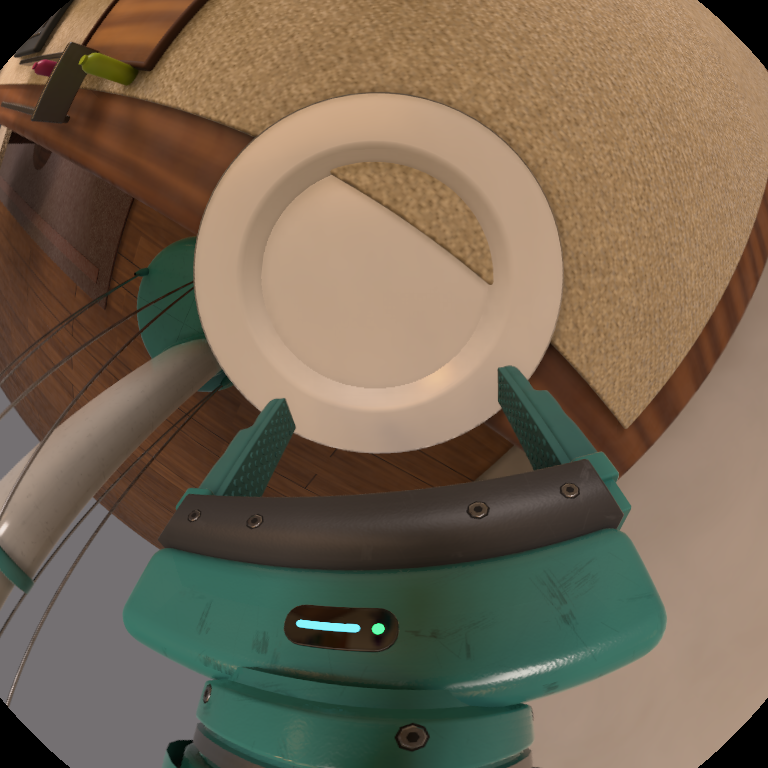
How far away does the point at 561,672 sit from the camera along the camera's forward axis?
0.022 m

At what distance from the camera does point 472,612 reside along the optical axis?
0.035 metres

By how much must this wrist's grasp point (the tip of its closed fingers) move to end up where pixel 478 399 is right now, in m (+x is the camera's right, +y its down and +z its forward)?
(0.071, 0.004, 0.076)

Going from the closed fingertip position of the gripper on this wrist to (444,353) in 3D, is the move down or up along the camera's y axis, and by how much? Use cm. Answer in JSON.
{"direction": "up", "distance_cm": 3.2}

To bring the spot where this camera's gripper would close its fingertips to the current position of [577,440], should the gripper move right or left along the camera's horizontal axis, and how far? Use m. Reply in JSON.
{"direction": "right", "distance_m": 0.059}

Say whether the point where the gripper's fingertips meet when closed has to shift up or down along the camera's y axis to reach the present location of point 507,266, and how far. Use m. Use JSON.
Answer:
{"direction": "up", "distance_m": 0.090}

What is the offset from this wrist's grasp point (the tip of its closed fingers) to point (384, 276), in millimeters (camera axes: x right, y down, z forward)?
(-3, -84, 51)

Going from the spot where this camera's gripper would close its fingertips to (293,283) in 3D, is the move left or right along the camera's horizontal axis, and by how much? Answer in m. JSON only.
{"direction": "left", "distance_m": 0.071}

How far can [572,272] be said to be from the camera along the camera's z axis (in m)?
0.187

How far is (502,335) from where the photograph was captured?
0.206 m

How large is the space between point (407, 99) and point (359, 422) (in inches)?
9.73

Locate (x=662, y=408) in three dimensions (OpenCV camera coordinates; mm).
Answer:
(328, 29, 243)

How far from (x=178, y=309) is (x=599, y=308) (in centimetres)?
102.0

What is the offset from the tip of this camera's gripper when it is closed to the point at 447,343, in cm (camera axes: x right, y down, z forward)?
(4.5, -3.9, 7.1)

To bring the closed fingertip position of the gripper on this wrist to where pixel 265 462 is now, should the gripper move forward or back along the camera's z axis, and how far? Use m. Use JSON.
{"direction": "back", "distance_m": 0.029}

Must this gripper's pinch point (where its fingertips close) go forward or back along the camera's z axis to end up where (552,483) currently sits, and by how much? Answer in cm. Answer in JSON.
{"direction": "back", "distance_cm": 9.7}

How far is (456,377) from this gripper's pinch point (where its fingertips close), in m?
0.091

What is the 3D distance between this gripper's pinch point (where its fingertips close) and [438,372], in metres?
0.091

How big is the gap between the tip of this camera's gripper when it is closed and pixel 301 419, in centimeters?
11.9

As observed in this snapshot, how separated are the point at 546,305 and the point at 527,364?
0.157 feet
